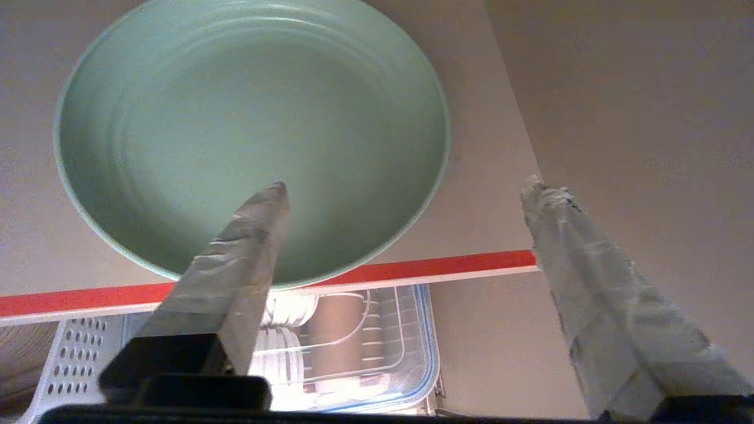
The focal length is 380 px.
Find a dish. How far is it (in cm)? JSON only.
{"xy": [254, 129], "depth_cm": 23.3}
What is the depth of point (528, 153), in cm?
24.8
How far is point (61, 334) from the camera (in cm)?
37.0
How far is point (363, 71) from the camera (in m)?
0.258
